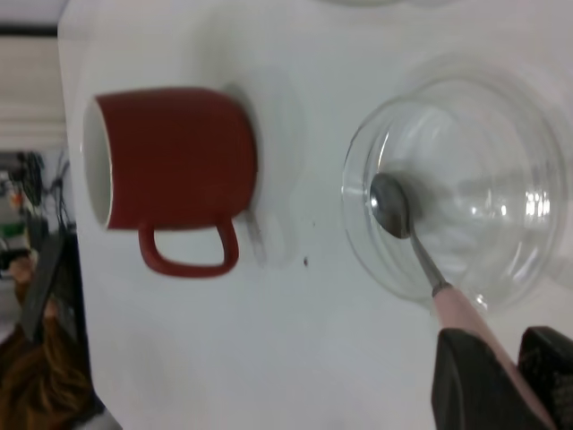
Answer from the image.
Of the spot at column 100, row 194 and the spot at column 141, row 71, the lower depth value goes to the spot at column 100, row 194.
From the camera's viewpoint, the closer of the spot at column 483, row 116 and the spot at column 47, row 81 is the spot at column 483, row 116.
From the lens, the spot at column 251, row 320 is about 37.0 centimeters away.
The distance between the lens and the spot at column 259, row 279 is 35.5 centimeters.
The direct distance between the spot at column 259, row 279 and the spot at column 251, row 320 works out to 3.4 centimeters.
From the lens, the spot at column 564, row 305 is about 17.5 centimeters away.
